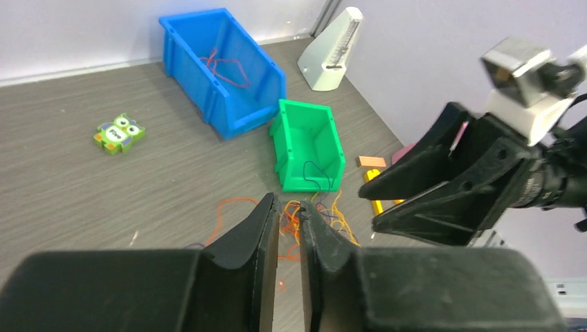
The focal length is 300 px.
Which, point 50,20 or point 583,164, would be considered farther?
point 50,20

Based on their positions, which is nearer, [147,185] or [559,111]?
[559,111]

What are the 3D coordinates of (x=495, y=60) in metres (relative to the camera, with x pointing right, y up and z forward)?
(0.147, 0.077, 0.216)

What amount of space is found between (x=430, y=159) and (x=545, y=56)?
0.360ft

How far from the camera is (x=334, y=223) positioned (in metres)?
0.604

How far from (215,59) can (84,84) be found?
0.873 feet

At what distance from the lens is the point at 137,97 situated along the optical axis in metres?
0.568

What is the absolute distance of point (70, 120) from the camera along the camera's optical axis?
0.496 meters

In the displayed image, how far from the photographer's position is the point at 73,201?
0.439 m

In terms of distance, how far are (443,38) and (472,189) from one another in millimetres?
621

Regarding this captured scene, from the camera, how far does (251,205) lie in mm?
551

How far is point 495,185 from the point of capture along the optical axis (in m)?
0.220

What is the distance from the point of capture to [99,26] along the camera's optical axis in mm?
523

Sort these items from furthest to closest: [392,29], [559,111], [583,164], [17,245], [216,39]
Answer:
[392,29], [216,39], [17,245], [583,164], [559,111]

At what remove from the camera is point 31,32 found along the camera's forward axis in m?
0.466

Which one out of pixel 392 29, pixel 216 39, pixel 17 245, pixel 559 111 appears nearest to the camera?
pixel 559 111

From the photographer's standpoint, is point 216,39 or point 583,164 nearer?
point 583,164

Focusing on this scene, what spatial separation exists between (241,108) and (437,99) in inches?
19.63

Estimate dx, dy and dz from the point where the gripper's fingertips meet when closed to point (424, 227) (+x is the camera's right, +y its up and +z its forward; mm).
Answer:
(113, -33, 101)

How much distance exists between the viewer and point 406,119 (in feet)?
2.764

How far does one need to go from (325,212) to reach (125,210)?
35.8 cm

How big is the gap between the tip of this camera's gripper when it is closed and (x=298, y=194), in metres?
0.457

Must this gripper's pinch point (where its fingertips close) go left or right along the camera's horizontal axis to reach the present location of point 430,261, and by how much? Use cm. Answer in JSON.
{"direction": "right", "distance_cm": 1.9}

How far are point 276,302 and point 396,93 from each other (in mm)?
641

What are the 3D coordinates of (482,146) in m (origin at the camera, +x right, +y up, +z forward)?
(0.153, 0.017, 0.241)

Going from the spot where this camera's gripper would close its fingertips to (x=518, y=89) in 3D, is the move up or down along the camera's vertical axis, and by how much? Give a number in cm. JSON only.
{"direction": "up", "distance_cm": 7.2}

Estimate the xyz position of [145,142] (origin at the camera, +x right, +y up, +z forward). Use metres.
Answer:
(-0.263, 0.044, 0.531)
